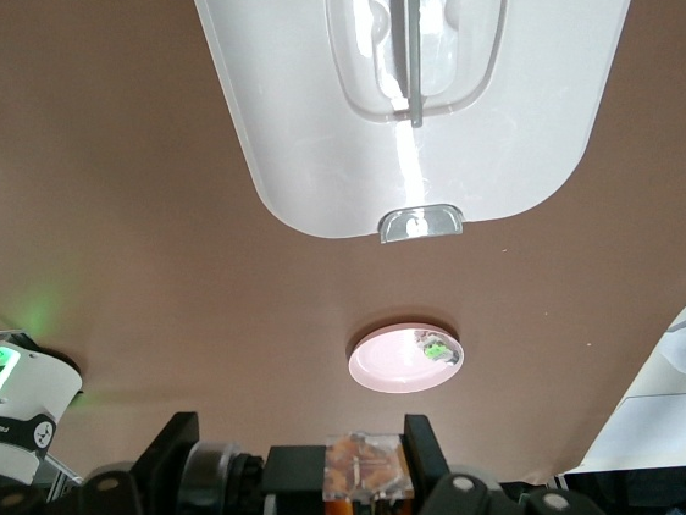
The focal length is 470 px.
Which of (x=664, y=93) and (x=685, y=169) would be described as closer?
(x=664, y=93)

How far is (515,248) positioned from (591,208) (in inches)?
3.83

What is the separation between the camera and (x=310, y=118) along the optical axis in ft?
0.996

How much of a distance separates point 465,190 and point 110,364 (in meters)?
0.654

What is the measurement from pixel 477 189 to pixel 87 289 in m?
0.532

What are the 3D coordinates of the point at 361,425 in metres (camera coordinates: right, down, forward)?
(0.038, 0.337, 0.941)

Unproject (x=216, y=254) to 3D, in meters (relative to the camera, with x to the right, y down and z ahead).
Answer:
(-0.159, -0.004, 0.592)

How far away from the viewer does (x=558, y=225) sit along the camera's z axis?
23.06 inches

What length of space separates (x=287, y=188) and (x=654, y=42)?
0.363 metres

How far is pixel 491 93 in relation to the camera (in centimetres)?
29.8

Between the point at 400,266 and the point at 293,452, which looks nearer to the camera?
the point at 293,452

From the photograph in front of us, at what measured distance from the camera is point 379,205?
35.3 cm

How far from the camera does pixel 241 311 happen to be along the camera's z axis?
0.673 metres

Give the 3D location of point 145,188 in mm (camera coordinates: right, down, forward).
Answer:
(-217, -76, 516)

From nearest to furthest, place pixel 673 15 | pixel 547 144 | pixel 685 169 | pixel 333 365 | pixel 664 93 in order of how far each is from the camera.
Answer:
1. pixel 547 144
2. pixel 673 15
3. pixel 664 93
4. pixel 685 169
5. pixel 333 365

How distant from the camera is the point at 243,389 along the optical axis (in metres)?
0.824

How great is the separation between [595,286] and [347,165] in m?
0.502

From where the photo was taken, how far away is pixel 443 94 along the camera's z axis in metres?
0.298

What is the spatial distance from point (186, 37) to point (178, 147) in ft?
0.369

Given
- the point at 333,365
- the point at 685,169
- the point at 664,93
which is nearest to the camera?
the point at 664,93

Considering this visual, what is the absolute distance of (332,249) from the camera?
595 millimetres

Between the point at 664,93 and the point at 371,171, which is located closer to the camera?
the point at 371,171

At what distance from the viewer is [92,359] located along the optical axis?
2.423 ft
